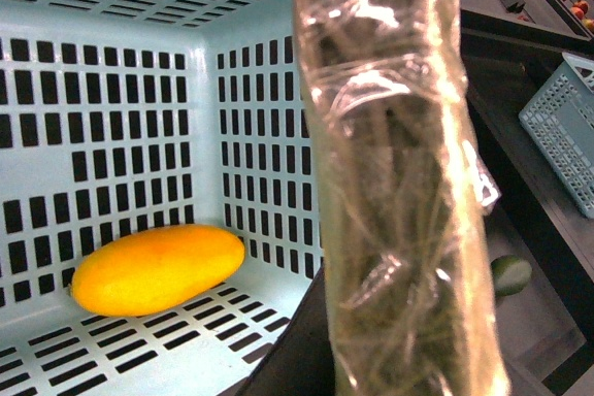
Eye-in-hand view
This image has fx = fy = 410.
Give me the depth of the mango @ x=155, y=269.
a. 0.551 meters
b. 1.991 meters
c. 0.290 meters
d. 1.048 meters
c. 0.290 meters
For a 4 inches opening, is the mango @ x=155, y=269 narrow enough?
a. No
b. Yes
b. Yes
